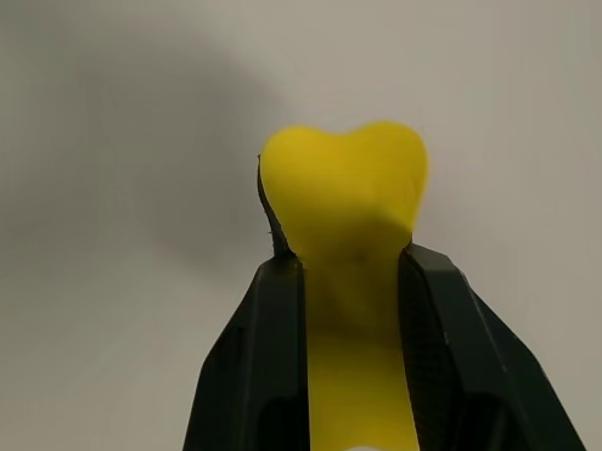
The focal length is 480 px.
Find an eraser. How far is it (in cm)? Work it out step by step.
Location: (347, 223)
Endpoints: (341, 134), (359, 447)
Size in pixels = sqrt((359 - 341)^2 + (447 - 134)^2) = 314 px
True size ≈ 6.1 cm
Depth = focal length * true size / size in pixels = 480 * 6.1 / 314 = 9.3 cm
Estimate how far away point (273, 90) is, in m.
0.189
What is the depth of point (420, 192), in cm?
9.7
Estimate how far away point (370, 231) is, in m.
0.091
